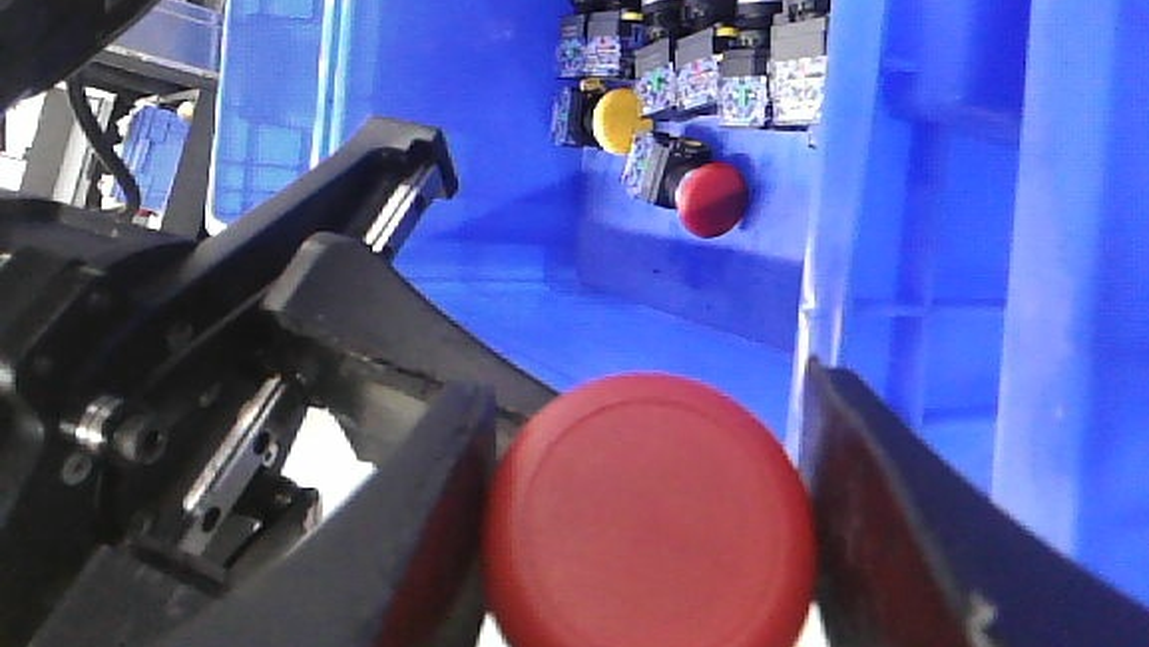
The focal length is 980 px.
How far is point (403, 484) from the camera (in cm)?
8.8
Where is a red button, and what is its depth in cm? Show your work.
Pixel: (652, 528)
Edge pixels: (486, 528), (811, 528)
Apparent span = 811 - 486 = 325 px
Actual span ≈ 3.3 cm
Depth = focal length · actual span / apparent span = 980 · 3.3 / 325 = 10.0 cm
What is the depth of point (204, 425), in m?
0.166
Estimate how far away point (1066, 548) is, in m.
0.156
